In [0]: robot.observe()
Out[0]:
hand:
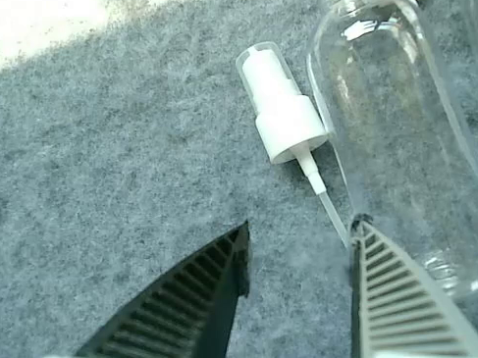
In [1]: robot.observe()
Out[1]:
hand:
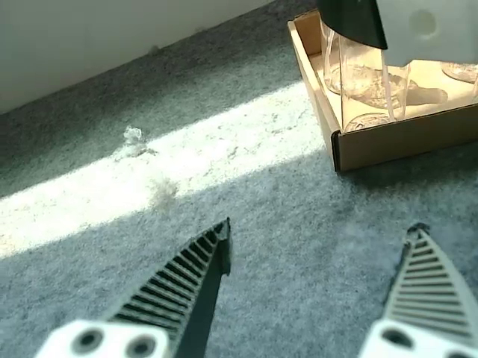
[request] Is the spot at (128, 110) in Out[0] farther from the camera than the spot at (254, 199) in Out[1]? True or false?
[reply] false
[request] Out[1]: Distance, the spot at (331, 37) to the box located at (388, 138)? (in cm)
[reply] 9.6 centimeters
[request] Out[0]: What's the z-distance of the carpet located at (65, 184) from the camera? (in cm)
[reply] 19.7 centimeters
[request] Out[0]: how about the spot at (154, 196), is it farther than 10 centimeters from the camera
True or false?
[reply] true
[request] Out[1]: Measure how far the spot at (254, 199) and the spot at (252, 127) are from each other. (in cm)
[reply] 7.7 centimeters
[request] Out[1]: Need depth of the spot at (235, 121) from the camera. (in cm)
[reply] 30.8 centimeters
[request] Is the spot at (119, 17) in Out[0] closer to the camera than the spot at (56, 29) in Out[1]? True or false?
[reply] true
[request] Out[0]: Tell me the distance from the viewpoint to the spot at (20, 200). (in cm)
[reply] 20.4 centimeters
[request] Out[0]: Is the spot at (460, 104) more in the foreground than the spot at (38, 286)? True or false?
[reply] true
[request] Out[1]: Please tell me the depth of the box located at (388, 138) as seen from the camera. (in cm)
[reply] 21.5 centimeters
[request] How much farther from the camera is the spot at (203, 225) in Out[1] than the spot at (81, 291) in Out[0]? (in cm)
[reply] 5.5 centimeters
